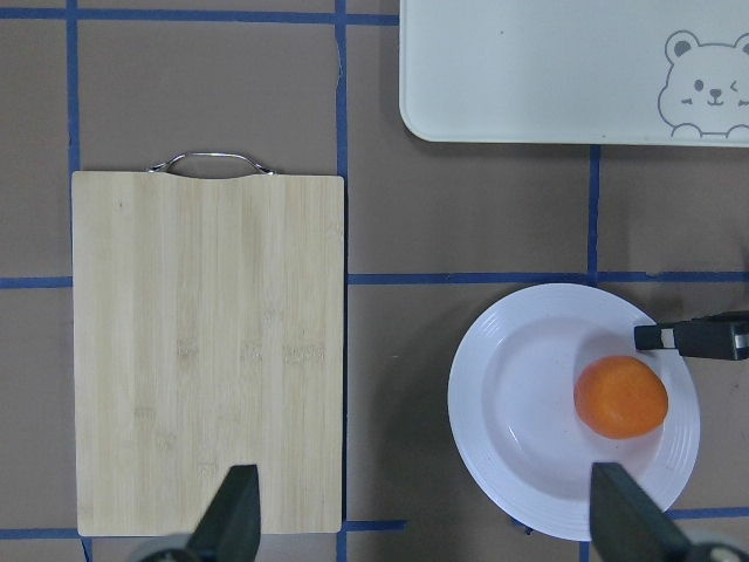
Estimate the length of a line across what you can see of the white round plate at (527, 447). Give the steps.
Physical size ≈ 23.0 cm
Edges: (460, 453), (684, 362)
Size in pixels = sqrt((684 - 460)^2 + (453 - 362)^2) = 242 px
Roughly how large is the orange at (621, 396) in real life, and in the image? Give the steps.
Physical size ≈ 7.3 cm
Edges: (621, 356), (621, 438)
Size in pixels = 438 - 356 = 82 px
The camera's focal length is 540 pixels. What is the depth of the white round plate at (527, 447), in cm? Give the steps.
Distance = focal length * physical size / size in pixels = 540 * 23.0 / 242 = 51.3 cm
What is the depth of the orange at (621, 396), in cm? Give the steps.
Distance = focal length * physical size / size in pixels = 540 * 7.3 / 82 = 48.1 cm
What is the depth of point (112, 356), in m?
0.489
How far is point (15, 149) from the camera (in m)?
0.486
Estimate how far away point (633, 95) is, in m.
0.515
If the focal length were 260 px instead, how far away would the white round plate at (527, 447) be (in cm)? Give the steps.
Distance = focal length * physical size / size in pixels = 260 * 23.0 / 242 = 24.7 cm
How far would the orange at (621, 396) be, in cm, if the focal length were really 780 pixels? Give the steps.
Distance = focal length * physical size / size in pixels = 780 * 7.3 / 82 = 69.4 cm
